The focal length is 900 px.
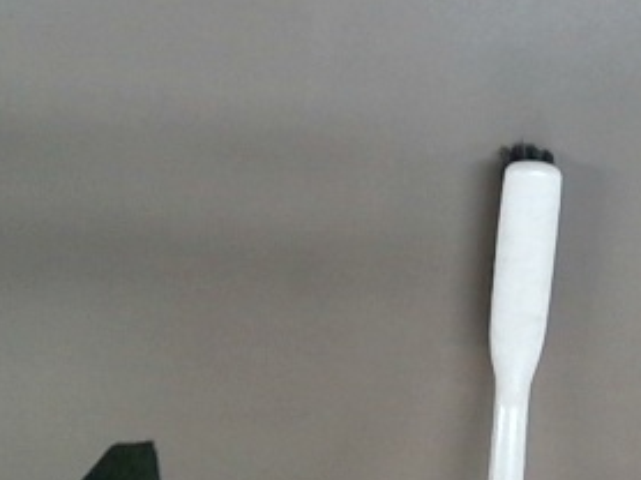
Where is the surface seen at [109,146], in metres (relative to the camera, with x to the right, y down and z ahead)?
(-0.144, -0.067, 0.650)

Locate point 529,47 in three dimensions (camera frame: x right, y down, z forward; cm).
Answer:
(14.2, -13.2, 59.2)

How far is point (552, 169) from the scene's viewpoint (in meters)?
0.57

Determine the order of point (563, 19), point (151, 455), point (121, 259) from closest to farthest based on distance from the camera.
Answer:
point (151, 455) < point (563, 19) < point (121, 259)

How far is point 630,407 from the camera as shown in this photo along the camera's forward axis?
0.65 meters

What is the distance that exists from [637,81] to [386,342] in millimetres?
259

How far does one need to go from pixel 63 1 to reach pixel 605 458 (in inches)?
19.88

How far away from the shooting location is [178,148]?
0.64 meters

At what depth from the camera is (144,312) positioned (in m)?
0.68

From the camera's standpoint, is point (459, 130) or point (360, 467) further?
point (360, 467)

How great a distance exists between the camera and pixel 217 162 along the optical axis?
0.64 meters

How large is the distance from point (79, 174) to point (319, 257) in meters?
0.18

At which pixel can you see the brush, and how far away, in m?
[519,321], 0.592 m

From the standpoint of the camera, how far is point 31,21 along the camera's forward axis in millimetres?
635

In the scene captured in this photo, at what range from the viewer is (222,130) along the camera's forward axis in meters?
0.64

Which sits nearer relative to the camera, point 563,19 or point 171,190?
point 563,19

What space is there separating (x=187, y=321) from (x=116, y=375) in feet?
0.22

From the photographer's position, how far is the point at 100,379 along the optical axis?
69.5 centimetres
